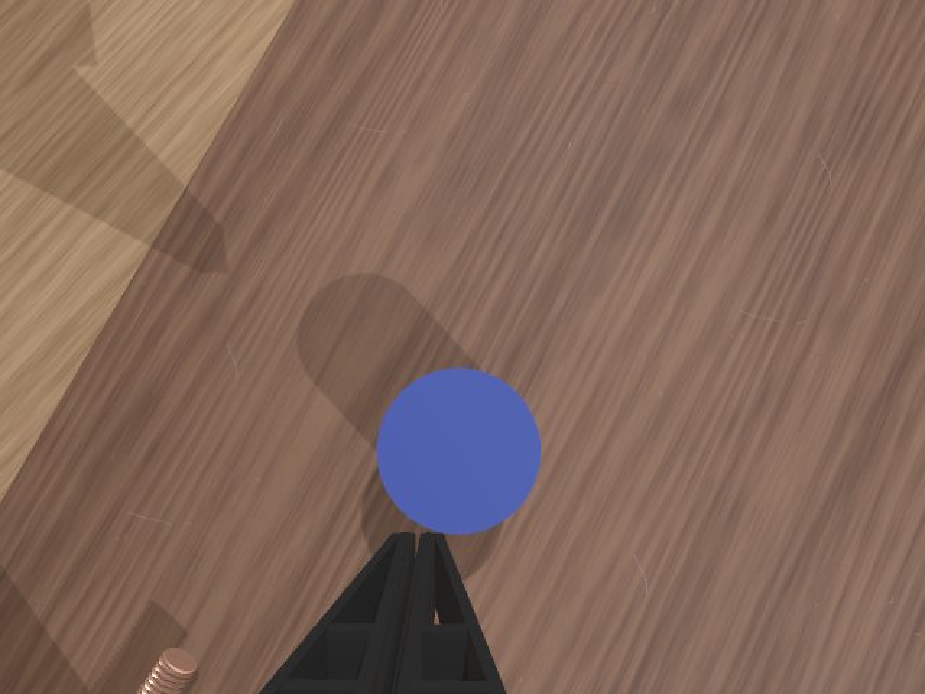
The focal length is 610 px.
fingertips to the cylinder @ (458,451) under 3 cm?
No.

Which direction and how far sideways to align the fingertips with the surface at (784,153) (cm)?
12.4 right

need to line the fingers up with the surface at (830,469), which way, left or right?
right

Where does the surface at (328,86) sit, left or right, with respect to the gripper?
left

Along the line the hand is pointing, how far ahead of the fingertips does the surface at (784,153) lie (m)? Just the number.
0.130

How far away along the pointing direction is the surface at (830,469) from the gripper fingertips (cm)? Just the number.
9.8

